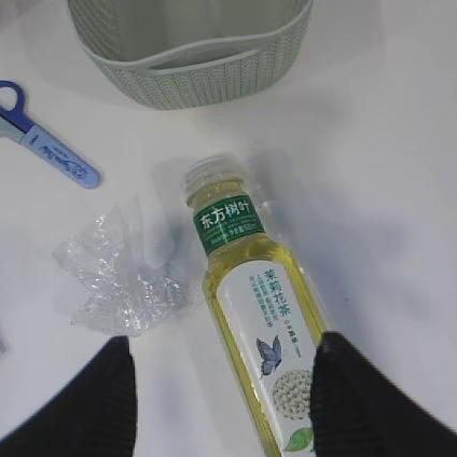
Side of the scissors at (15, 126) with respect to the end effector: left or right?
Left, that's it.
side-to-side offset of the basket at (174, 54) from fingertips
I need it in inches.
Best guess: 0.9 inches left.
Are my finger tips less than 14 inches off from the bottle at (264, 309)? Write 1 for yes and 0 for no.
1
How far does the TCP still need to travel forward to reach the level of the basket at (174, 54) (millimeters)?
219 millimeters more.
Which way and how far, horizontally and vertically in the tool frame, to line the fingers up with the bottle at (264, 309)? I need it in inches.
Move the gripper 1.1 inches right and 3.5 inches down.
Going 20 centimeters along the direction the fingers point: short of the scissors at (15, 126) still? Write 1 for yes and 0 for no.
1
